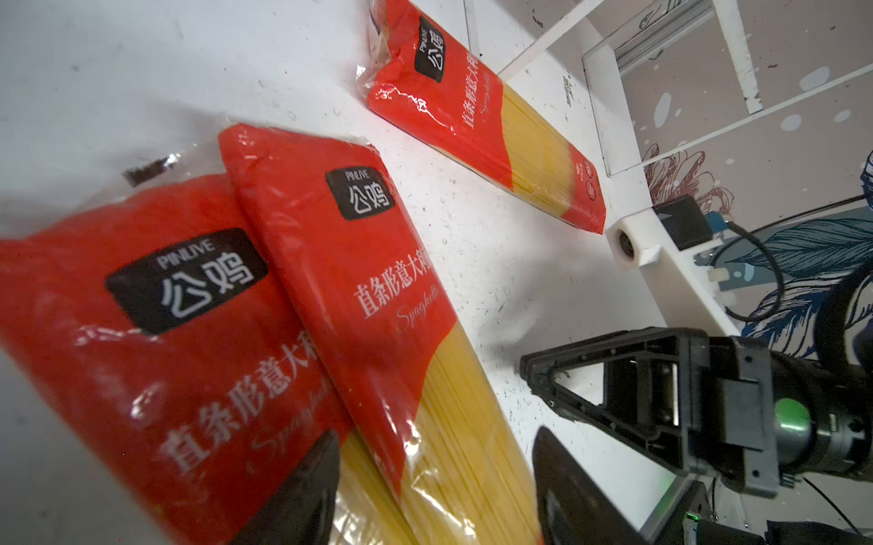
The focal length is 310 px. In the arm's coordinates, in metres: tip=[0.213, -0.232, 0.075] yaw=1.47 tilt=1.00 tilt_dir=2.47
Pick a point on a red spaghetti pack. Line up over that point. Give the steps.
Red spaghetti pack: pixel (153, 334)
Where the gripper would land: (385, 432)
Error right in the picture ≈ -0.070 m
Error up in the picture ≈ 0.030 m
Picture right, in the arm's axes = (cos(yaw), sin(yaw)) = (cos(1.47), sin(1.47)) = (0.101, 0.995)
Picture up, in the arm's axes = (-sin(yaw), cos(yaw)) = (-0.995, 0.101)
Move = error right * picture right + error up * picture up = -0.070 * (0.101, 0.995) + 0.030 * (-0.995, 0.101) = (-0.037, -0.067) m
New position = tip + move = (0.213, -0.232) + (-0.037, -0.067) = (0.176, -0.299) m
Distance to move = sqrt((-0.037)^2 + (-0.067)^2) = 0.077 m
Lined up before moving (within 0.02 m)? 0.077 >= 0.02, so no
